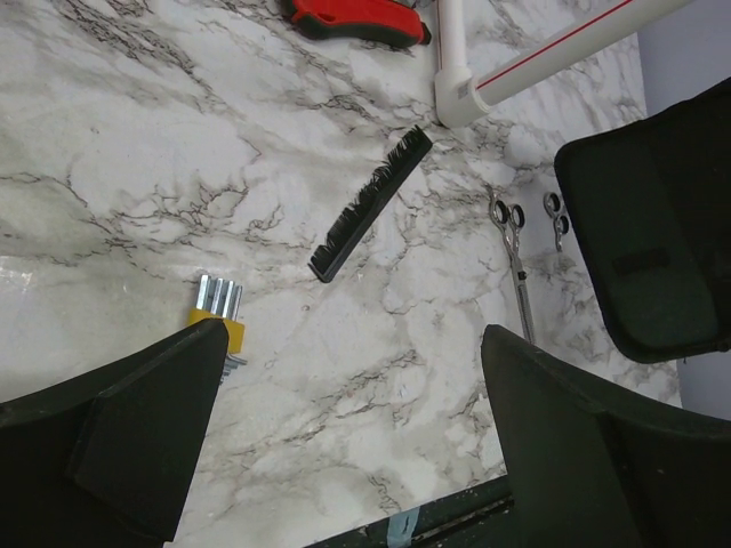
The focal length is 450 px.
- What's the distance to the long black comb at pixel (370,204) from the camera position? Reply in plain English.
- The depth is 13.4 inches.
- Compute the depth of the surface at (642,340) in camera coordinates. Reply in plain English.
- Depth: 14.4 inches.
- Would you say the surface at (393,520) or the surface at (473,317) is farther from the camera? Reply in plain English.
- I'd go with the surface at (473,317).
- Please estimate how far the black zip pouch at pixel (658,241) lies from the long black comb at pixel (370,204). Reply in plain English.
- My estimate is 9.9 inches.
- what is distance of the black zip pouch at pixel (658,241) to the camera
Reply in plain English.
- About 14.9 inches from the camera.
